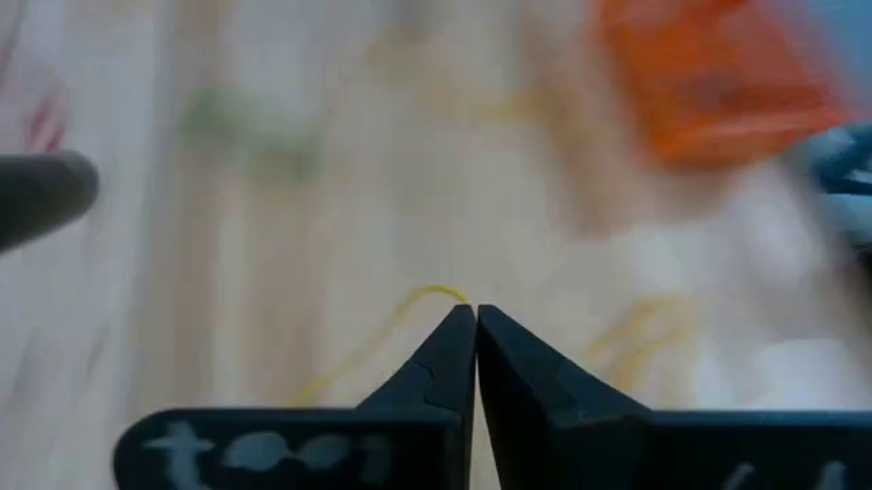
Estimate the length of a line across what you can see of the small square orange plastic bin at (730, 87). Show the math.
Physical size ≈ 11.3 cm
Edge pixels: (628, 98), (807, 32)
Size in the image = sqrt((807 - 628)^2 + (98 - 32)^2) = 191 px
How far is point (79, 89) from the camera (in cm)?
23.2
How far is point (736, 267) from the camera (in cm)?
25.5
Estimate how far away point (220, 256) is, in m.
0.209
